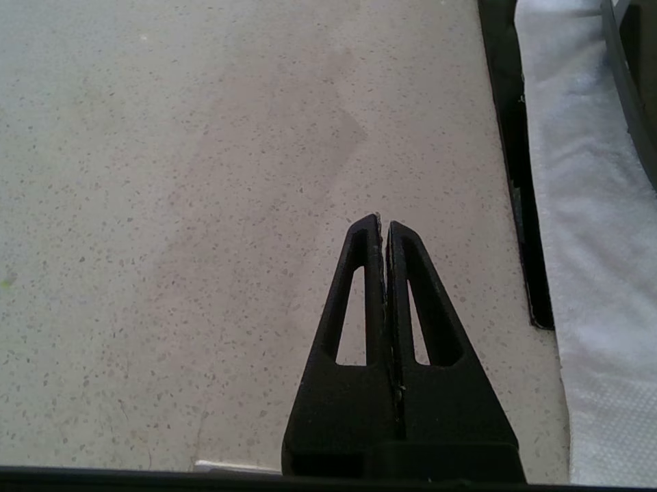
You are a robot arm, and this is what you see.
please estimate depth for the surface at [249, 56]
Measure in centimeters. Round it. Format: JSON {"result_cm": 46}
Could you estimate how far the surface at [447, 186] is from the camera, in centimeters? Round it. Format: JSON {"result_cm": 37}
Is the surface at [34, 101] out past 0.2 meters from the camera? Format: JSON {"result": true}
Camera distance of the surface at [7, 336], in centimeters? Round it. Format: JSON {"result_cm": 30}
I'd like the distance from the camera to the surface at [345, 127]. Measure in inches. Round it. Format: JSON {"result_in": 16}
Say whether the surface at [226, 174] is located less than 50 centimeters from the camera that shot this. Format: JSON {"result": true}
